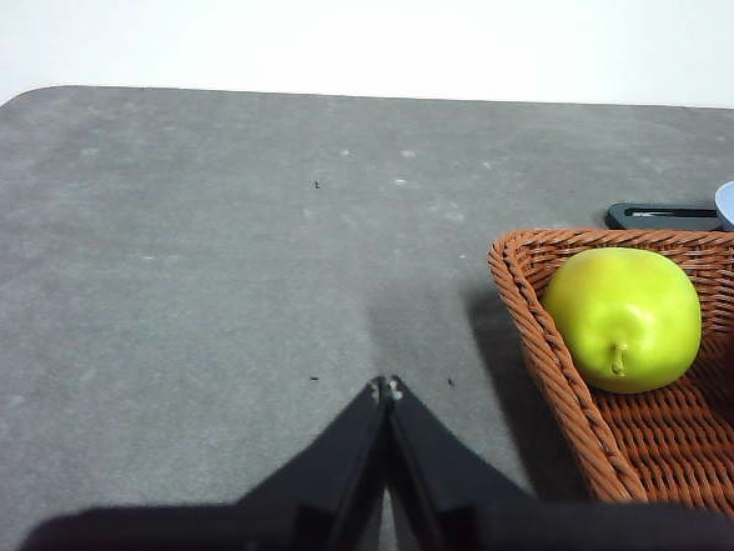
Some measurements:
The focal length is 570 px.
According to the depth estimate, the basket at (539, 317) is 25 cm from the camera.
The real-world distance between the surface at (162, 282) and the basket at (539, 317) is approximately 24 cm.
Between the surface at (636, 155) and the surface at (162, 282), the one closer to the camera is the surface at (162, 282).
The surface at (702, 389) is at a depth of 29 cm.
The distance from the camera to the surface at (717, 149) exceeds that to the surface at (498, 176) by 9 cm.
